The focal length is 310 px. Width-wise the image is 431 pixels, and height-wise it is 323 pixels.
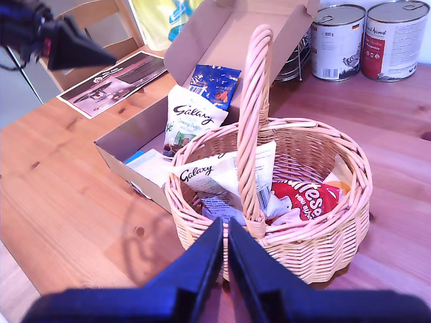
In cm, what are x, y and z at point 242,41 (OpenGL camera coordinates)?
(4.9, 22.3, -56.9)

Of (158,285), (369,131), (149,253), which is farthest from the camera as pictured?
(369,131)

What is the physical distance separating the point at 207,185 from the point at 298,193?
4.23 inches

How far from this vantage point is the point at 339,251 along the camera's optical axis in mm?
287

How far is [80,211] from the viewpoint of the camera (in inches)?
19.60

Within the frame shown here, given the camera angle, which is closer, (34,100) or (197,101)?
(197,101)

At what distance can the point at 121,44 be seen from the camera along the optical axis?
98.4 cm

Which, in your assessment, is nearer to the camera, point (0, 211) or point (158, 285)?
point (158, 285)

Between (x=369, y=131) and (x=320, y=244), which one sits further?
(x=369, y=131)

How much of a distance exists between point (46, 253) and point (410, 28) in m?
0.670

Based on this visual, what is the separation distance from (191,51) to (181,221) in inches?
16.08

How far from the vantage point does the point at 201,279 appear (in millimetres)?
82

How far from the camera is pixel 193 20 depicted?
56.7 cm

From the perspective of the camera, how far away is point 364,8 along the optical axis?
0.560 metres

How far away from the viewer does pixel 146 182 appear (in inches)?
17.08

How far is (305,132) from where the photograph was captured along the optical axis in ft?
1.176

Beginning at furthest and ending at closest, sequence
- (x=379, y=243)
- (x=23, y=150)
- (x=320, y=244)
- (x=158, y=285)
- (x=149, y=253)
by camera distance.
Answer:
(x=23, y=150), (x=149, y=253), (x=379, y=243), (x=320, y=244), (x=158, y=285)

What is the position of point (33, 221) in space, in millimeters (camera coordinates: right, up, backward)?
(-295, -97, -504)

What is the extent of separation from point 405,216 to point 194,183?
259 mm

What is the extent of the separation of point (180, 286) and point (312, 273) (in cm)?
25.6

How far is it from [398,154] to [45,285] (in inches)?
20.48

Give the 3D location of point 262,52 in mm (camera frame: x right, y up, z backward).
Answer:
(32, 74, -209)

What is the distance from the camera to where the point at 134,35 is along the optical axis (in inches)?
39.72
